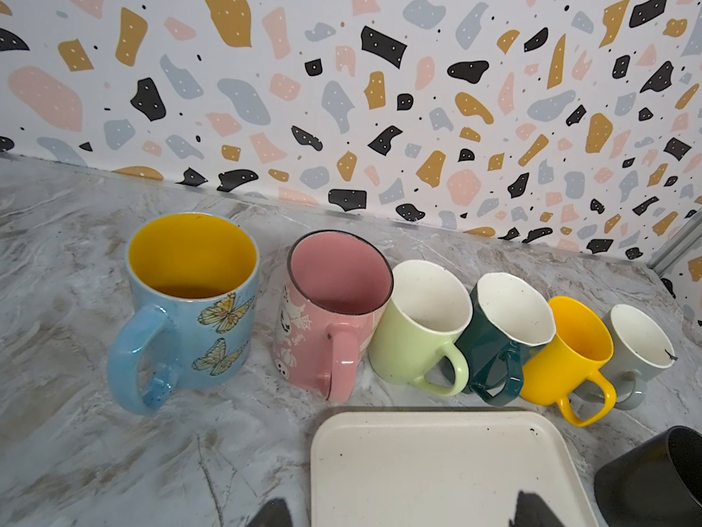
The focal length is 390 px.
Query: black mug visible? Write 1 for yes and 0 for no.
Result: 1
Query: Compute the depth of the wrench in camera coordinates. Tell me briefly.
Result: I can't answer that: there isn't a wrench in the photo.
